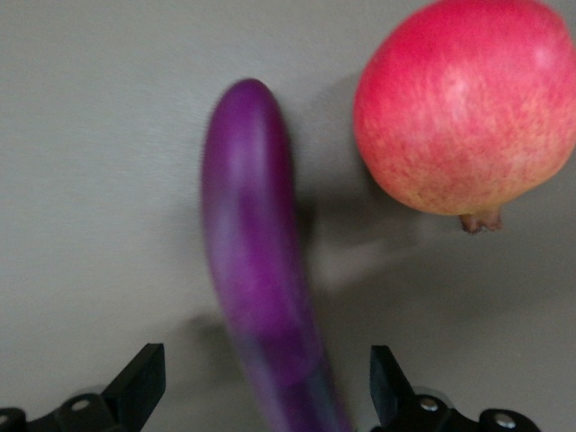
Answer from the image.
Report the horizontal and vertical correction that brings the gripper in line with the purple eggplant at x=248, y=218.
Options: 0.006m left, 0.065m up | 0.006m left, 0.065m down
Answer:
0.006m left, 0.065m up
